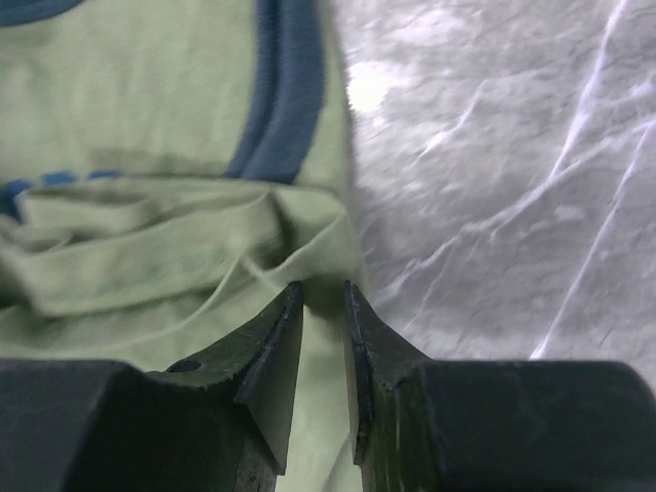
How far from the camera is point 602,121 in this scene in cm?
12.2

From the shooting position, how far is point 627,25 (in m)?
0.11

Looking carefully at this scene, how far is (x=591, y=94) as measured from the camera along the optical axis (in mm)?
121

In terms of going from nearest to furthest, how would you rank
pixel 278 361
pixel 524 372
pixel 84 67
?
pixel 524 372 → pixel 278 361 → pixel 84 67

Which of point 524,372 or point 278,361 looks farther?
point 278,361

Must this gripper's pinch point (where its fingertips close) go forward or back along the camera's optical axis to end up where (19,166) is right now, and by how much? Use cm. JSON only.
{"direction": "forward", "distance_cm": 3.3}

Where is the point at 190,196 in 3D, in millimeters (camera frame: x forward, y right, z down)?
(142, -52, -17)

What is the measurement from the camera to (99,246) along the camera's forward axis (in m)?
0.14

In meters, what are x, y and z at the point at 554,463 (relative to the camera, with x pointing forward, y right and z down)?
(0.029, 0.016, 0.016)

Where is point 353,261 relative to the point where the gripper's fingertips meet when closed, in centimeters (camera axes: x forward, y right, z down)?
(0.1, 1.2, -1.2)

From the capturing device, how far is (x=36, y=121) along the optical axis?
173 mm

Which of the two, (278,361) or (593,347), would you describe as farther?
(593,347)

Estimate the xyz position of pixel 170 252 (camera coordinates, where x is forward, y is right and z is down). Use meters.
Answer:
(0.144, -0.060, 0.003)

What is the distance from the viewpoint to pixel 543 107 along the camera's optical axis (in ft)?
0.41

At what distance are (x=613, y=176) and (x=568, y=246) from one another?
1.02 inches

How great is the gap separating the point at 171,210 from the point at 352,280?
0.230 feet

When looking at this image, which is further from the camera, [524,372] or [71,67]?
[71,67]

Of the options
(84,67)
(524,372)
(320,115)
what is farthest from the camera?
(84,67)

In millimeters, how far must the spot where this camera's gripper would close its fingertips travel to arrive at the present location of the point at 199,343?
54

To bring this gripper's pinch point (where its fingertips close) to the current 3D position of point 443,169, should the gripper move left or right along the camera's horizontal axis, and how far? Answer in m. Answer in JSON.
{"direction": "right", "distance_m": 0.042}

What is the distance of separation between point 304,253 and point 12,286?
4.67 inches

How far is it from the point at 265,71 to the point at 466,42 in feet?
0.21

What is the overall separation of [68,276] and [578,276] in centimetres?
18.2

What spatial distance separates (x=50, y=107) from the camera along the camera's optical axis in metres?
0.17

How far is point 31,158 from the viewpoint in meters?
0.18

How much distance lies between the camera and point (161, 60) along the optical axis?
0.491ft

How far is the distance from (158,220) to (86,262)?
1.18 inches
